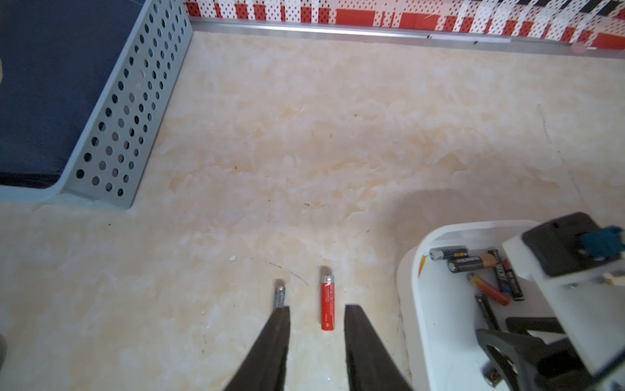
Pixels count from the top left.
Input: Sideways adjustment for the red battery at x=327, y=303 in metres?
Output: 0.013 m right
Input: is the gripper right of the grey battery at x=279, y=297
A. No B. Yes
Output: B. Yes
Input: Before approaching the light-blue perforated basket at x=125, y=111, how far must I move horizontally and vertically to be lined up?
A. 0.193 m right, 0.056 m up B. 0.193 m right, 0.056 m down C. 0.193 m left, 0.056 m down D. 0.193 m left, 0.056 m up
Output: D. 0.193 m left, 0.056 m up
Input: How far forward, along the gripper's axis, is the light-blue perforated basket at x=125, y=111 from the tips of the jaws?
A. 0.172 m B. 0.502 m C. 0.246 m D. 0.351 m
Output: A. 0.172 m
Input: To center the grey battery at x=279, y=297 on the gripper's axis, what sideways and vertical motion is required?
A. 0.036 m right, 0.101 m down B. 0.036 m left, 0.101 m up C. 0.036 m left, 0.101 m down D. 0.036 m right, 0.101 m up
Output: C. 0.036 m left, 0.101 m down
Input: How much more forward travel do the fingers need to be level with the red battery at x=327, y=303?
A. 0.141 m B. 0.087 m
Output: B. 0.087 m
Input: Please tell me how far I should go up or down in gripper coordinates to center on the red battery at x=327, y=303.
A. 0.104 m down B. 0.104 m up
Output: A. 0.104 m down
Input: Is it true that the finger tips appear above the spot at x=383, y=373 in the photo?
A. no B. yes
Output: B. yes
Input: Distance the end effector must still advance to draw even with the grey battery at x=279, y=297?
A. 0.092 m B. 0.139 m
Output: A. 0.092 m
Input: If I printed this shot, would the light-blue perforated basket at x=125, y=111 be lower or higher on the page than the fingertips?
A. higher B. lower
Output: A. higher
